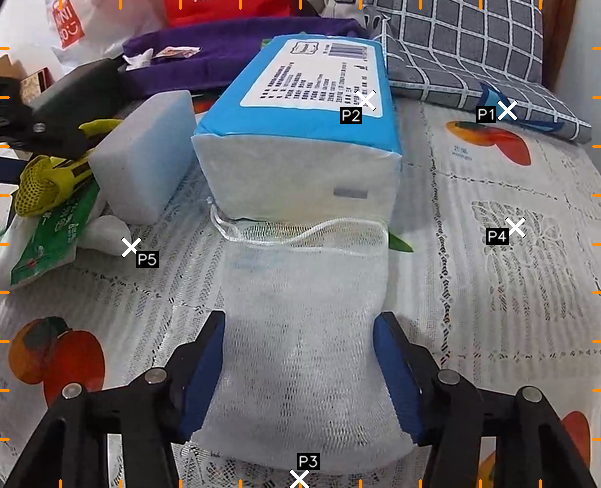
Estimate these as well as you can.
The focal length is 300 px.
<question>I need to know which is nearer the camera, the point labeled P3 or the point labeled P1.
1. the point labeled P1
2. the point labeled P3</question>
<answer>2</answer>
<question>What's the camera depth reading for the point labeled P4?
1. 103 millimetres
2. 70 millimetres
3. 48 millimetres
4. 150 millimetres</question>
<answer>4</answer>
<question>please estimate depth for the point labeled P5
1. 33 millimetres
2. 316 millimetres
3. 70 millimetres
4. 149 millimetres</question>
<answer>4</answer>
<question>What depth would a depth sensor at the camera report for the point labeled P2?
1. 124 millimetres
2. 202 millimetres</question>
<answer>1</answer>
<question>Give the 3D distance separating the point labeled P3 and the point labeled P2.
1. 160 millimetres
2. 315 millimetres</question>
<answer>1</answer>
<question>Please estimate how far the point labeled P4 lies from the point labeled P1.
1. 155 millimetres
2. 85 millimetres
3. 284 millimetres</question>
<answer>1</answer>
